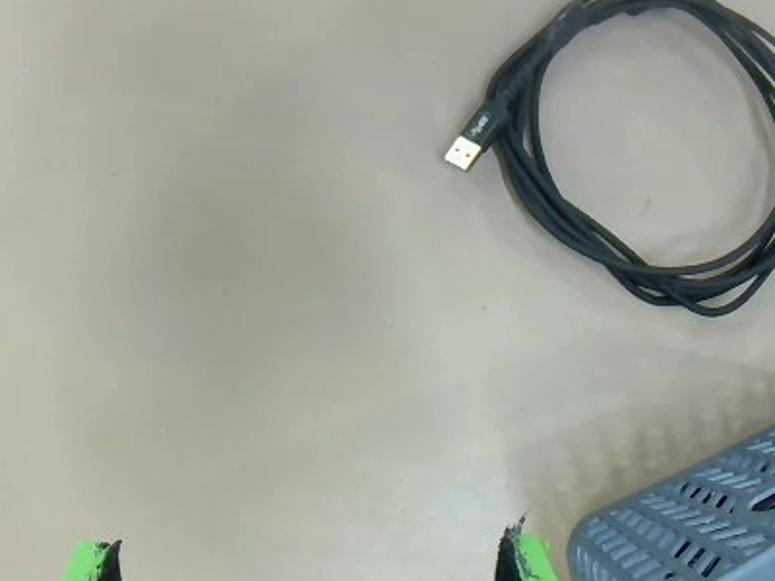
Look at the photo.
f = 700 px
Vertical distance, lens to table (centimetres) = 31.0
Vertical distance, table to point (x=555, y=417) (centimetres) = 0.0
